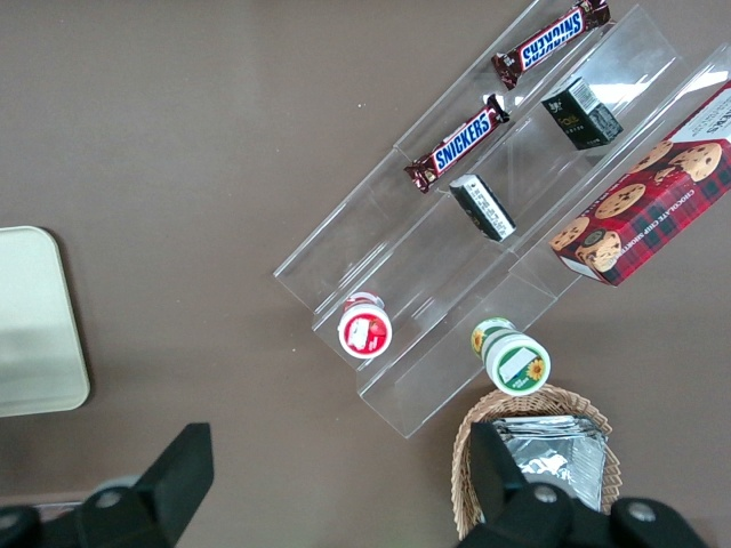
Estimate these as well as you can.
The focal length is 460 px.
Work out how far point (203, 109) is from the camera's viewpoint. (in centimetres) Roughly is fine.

Around 57 centimetres.

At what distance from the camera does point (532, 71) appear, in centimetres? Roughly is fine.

It's roughly 55 centimetres from the lens.

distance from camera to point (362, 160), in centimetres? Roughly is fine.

Approximately 59 centimetres.

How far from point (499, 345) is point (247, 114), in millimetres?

Around 415 millimetres, point to point.

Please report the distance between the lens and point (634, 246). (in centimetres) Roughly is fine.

The depth is 35 centimetres.

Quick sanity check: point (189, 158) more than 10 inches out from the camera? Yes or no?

Yes

